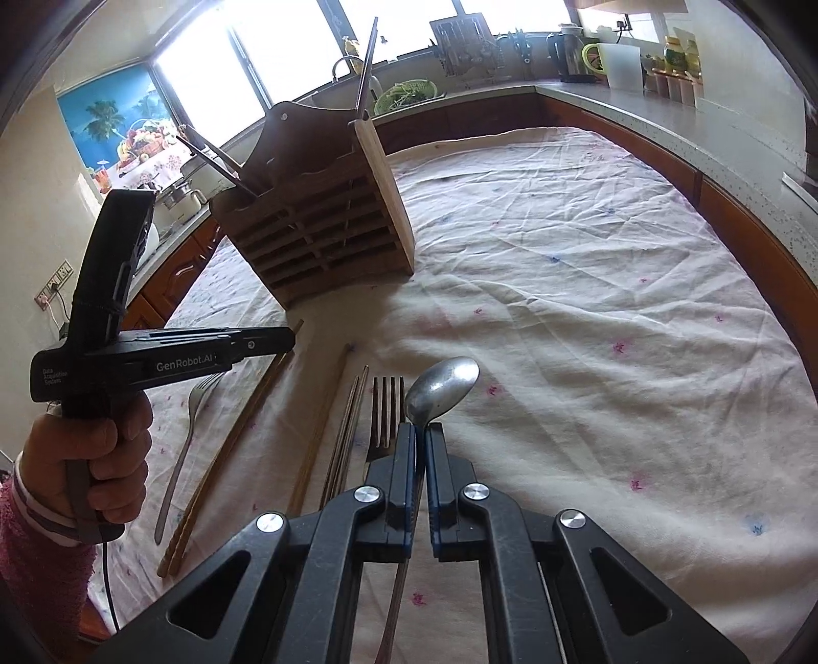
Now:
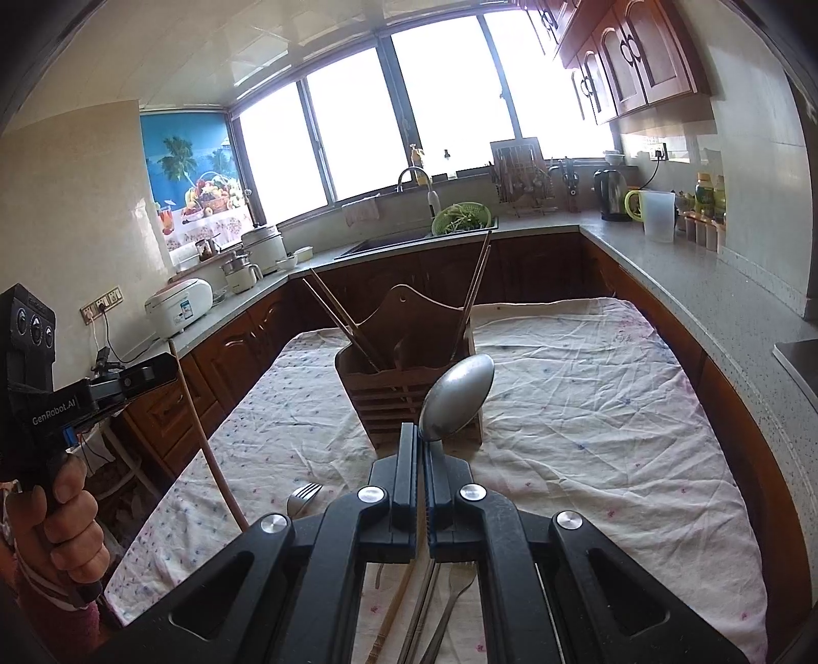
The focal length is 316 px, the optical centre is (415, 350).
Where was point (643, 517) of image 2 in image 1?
[672, 353]
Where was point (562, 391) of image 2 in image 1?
[519, 205]
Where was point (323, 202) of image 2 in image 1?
[261, 114]
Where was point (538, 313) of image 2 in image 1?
[485, 145]
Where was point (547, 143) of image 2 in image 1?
[495, 19]
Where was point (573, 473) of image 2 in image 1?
[547, 292]
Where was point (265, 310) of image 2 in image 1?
[211, 230]
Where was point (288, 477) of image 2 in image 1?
hidden
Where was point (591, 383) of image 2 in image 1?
[558, 195]
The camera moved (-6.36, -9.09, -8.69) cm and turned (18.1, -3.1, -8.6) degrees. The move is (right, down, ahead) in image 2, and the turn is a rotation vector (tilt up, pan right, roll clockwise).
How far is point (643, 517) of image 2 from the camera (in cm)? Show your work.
In image 1: (672, 353)
Lens distortion: too large to triangulate
Depth ≈ 20.5 cm
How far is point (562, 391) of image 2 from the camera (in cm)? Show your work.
In image 1: (519, 205)
Lens distortion: too large to triangulate
Depth ≈ 39.4 cm
